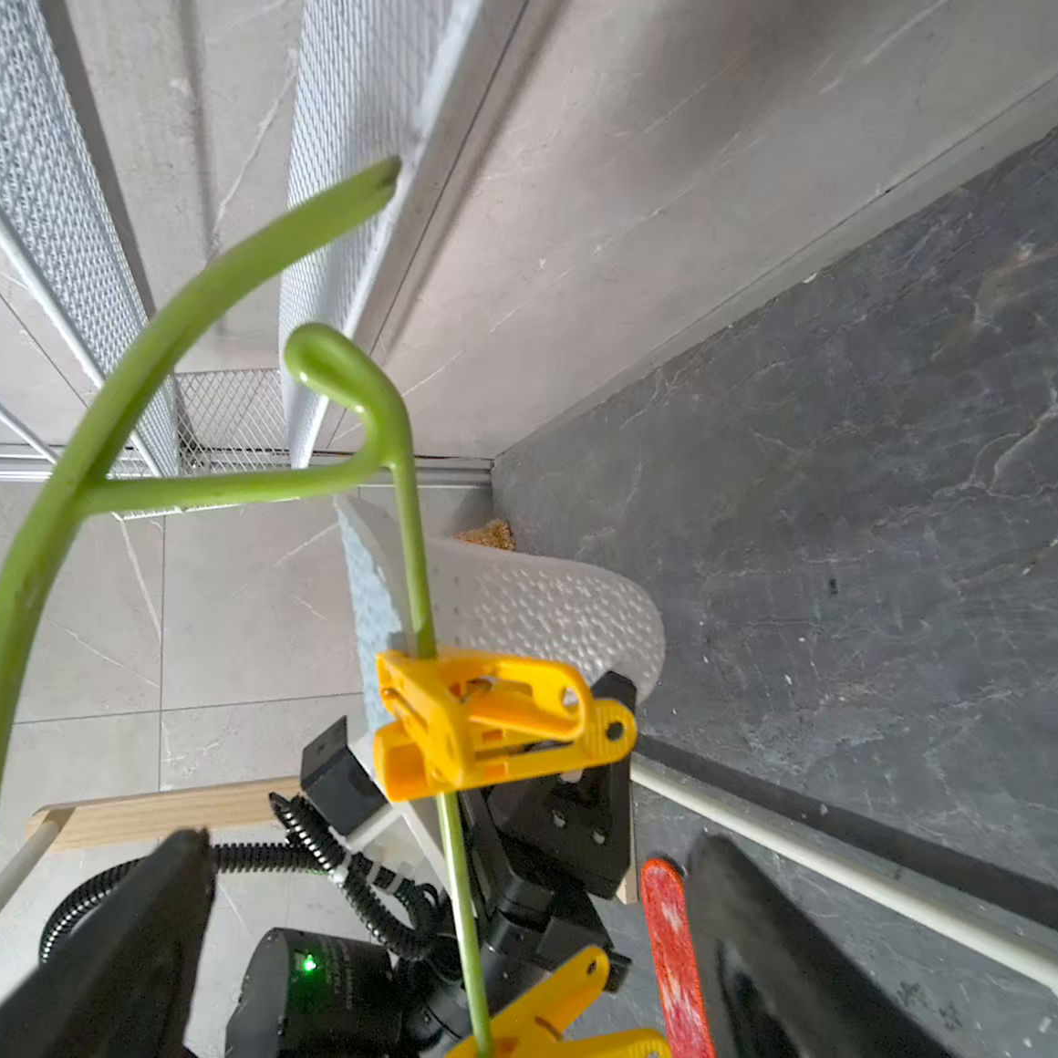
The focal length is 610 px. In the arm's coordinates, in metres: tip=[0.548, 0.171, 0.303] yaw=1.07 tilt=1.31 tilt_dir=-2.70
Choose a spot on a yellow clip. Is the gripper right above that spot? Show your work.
Yellow clip: pixel (533, 1021)
Going straight down, the gripper lands: right of the picture
Gap right in the picture ≈ -0.136 m
Gap up in the picture ≈ -0.108 m
Picture right, in the arm's axes = (cos(yaw), sin(yaw)) = (cos(1.07), sin(1.07)) = (0.480, 0.877)
Picture up, in the arm's axes = (-sin(yaw), cos(yaw)) = (-0.877, 0.480)
Move = gap right · picture right + gap up · picture up = -0.136 · (0.480, 0.877) + (-0.108) · (-0.877, 0.480) = (0.029, -0.171) m
Goal = tip + move = (0.548, 0.171) + (0.029, -0.171) = (0.577, 0.000) m
Distance to move = √(0.029² + (-0.171)²) = 0.173 m
Lined up (within 0.02 m)? 0.173 ≥ 0.02, so no
